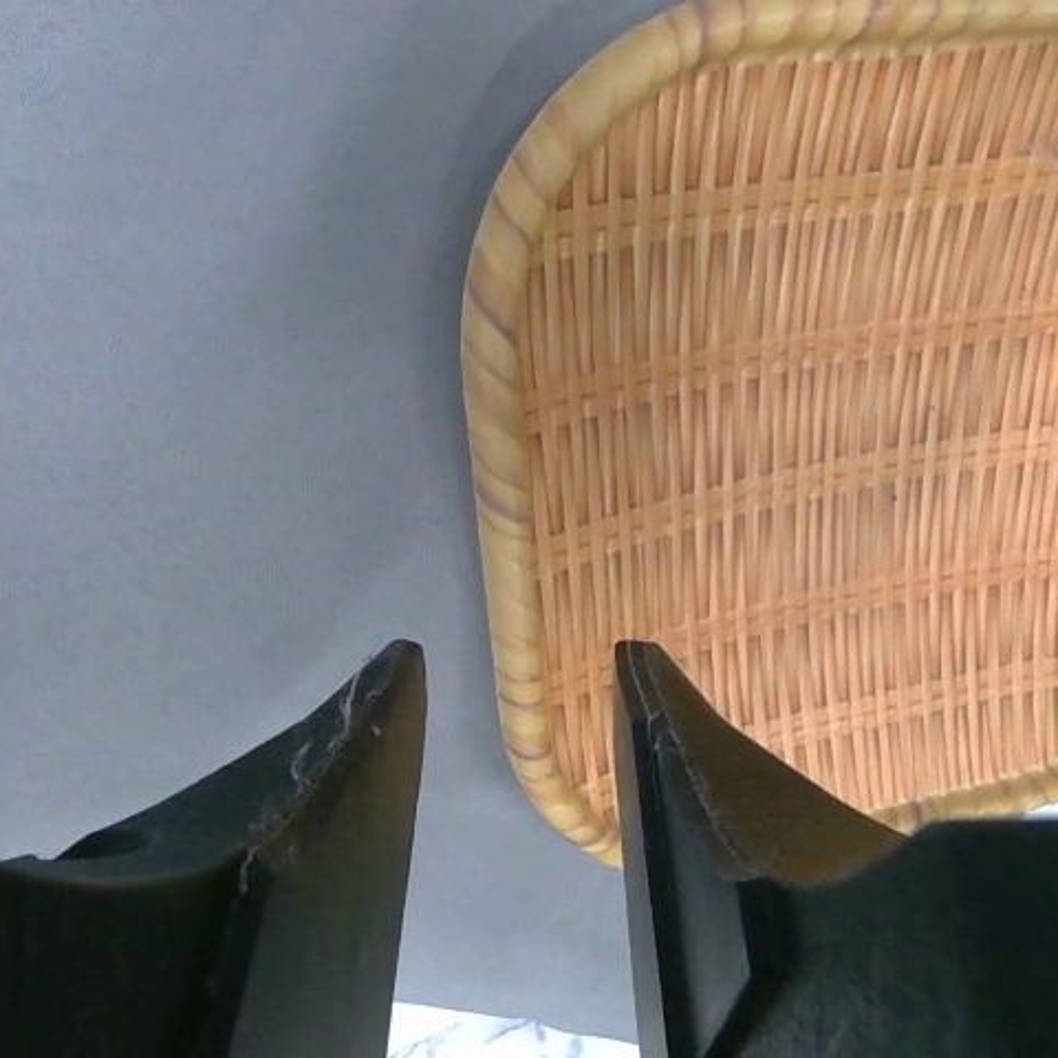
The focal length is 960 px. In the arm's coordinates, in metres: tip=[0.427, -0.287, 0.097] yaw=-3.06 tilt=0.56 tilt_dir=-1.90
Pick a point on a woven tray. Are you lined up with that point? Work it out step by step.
Woven tray: at (889, 386)
Spot straight below the gripper: (472, 547)
Offset right in the image ≈ 0.097 m
Offset up in the image ≈ 0.027 m
Image right, in the arm's axes = (cos(yaw), sin(yaw)) = (cos(-3.06), sin(-3.06)) = (-0.997, -0.082)
Image up, in the arm's axes = (-sin(yaw), cos(yaw)) = (0.082, -0.997)
Move = offset right × image right + offset up × image up = 0.097 × (-0.997, -0.082) + 0.027 × (0.082, -0.997) = (-0.094, -0.035) m
New position = tip + move = (0.427, -0.287) + (-0.094, -0.035) = (0.333, -0.322) m
Distance to move = √((-0.094)² + (-0.035)²) = 0.100 m
Lined up (within 0.02 m)? 0.100 ≥ 0.02, so no
